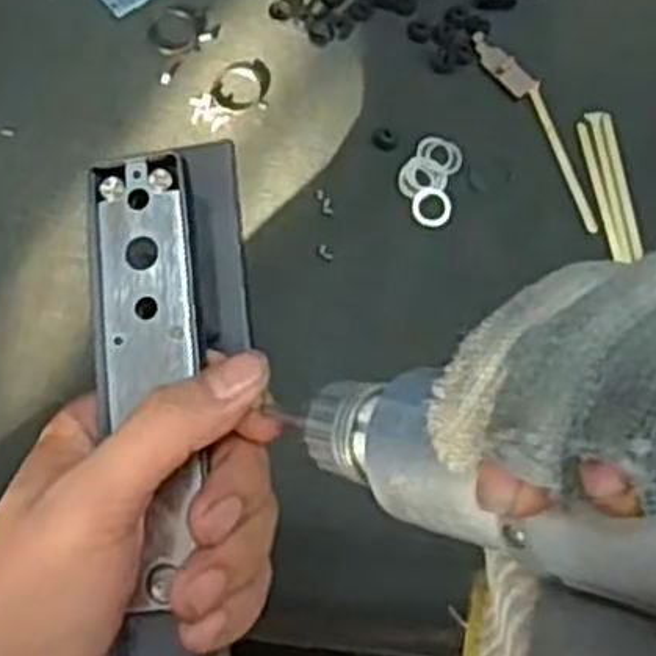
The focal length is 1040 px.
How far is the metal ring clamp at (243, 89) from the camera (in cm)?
52.2
